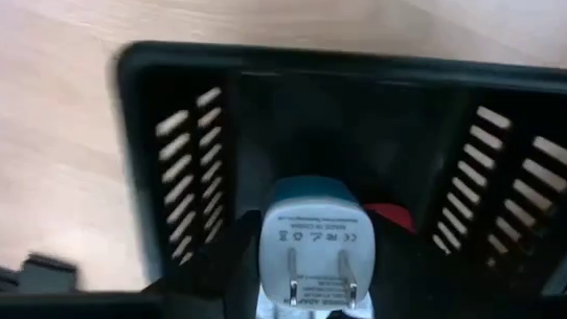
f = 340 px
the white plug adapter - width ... 0.03 meters.
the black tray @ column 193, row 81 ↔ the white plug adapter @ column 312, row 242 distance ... 0.06 meters.
